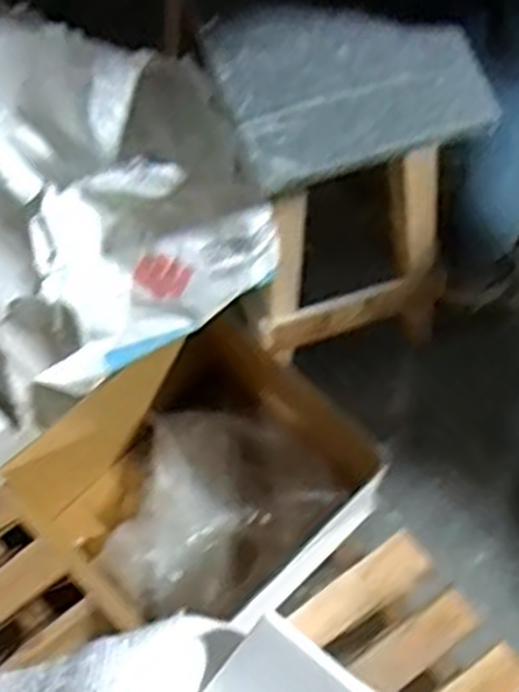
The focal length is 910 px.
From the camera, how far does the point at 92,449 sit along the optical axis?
4.175 feet

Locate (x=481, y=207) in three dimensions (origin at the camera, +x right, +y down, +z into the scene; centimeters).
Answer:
(28.9, -18.0, 119.1)

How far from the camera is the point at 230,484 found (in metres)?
1.307

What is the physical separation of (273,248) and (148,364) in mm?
210

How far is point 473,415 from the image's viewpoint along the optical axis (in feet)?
4.508

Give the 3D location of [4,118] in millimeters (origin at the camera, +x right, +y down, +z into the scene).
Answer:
(-276, -245, 1035)

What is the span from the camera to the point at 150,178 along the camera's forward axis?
94.6 cm

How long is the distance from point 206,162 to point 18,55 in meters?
0.215

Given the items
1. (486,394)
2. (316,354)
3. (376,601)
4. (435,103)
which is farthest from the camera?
(316,354)

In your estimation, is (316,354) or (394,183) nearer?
(394,183)

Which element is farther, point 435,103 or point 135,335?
point 135,335

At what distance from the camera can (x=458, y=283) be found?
1.420 meters

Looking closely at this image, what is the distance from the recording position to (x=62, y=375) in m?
1.063

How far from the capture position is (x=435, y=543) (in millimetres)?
1372

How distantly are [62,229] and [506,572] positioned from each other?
2.715 ft

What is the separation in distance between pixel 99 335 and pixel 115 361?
0.157 feet

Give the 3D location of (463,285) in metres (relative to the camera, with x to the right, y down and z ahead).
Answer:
(0.319, -0.094, 1.417)

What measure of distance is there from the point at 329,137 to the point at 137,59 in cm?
23.1

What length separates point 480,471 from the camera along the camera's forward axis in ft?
4.496

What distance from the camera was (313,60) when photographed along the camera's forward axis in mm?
924

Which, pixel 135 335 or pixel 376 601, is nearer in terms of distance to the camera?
pixel 135 335

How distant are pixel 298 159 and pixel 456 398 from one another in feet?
2.033

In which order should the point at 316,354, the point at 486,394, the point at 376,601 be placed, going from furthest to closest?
the point at 316,354 → the point at 486,394 → the point at 376,601
